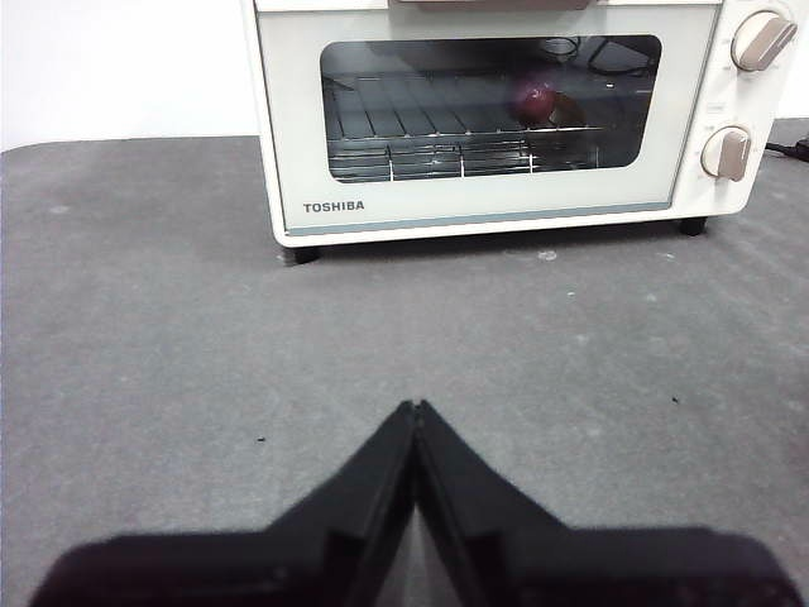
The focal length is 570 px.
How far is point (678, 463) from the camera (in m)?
0.276
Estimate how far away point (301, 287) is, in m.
0.410
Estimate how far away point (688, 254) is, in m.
0.452
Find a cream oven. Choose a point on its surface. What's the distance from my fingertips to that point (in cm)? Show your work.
Where the fingertips would meet: at (419, 441), depth ≈ 12.3 cm
Cream oven: at (659, 120), depth ≈ 39.8 cm
Ahead = object depth - fingertip depth = 39.8 - 12.3 = 27.5 cm
Right of the fingertips ≈ 16.8 cm
Down from the fingertips ≈ -15.6 cm
Distance = sqrt(ahead^2 + right^2 + down^2) = sqrt(27.5^2 + 16.8^2 + (-15.6)^2) = 35.8 cm
